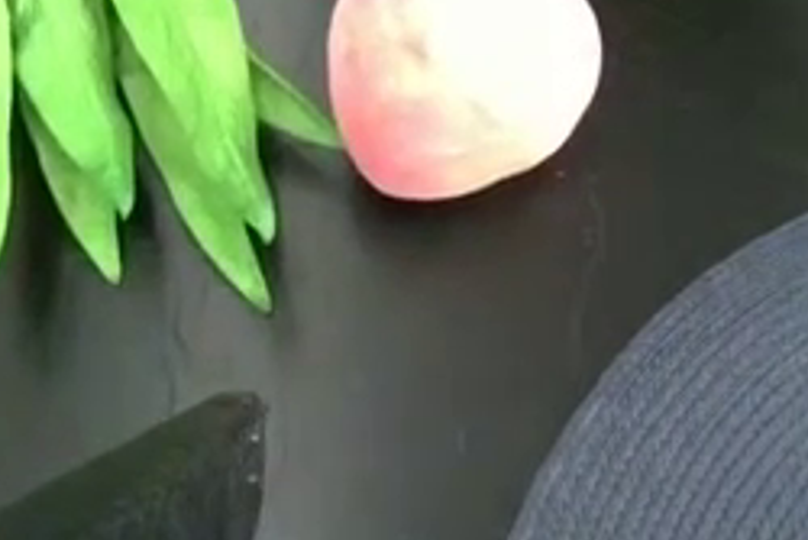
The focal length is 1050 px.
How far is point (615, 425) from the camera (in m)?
0.298
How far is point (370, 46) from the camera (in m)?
0.277
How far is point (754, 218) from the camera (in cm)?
33.1
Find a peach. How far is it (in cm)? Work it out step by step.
Position in the image: (467, 27)
Edges: (331, 97), (586, 5)
Size in pixels = √((586 − 331)² + (97 − 5)²) = 271 px
Physical size ≈ 7.4 cm
Distance from the camera = focal length × physical size ÷ size in pixels = 1050 × 7.4 ÷ 271 = 28.7 cm
